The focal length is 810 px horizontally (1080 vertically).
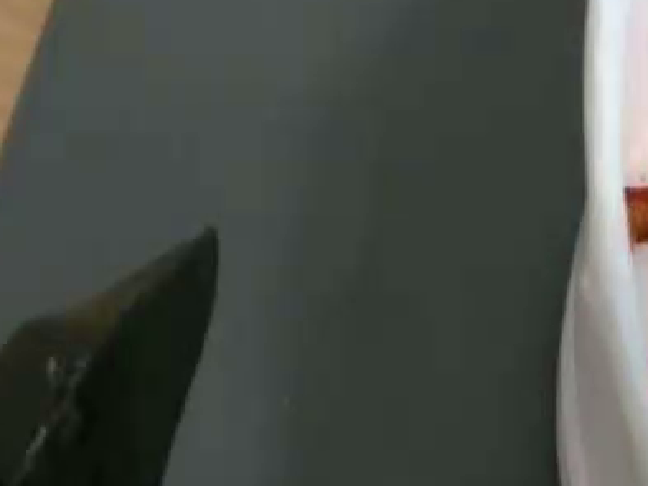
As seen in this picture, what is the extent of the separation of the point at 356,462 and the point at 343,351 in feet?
0.076

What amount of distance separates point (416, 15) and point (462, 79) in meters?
0.023

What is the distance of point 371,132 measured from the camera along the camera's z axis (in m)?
0.241

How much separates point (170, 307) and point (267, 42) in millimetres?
145

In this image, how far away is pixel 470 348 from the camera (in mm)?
216

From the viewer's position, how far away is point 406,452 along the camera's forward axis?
20.5 centimetres

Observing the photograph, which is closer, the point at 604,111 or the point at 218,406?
the point at 604,111

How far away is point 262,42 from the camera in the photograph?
9.92 inches

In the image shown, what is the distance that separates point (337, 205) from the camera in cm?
23.1

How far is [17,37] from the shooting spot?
0.250 m

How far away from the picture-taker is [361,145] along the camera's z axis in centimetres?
23.9

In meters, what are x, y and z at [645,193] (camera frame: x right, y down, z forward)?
(0.082, -0.010, 0.194)

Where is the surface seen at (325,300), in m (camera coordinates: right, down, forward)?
(0.001, 0.012, 0.220)

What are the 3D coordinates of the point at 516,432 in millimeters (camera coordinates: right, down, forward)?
(51, 38, 207)

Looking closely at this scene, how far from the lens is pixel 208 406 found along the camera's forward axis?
20.8cm

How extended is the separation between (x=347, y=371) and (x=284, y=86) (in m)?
0.071

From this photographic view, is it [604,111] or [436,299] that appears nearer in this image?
[604,111]

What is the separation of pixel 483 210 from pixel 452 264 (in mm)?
17

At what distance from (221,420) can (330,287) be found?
0.039 meters

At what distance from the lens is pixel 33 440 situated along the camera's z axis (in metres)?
0.089
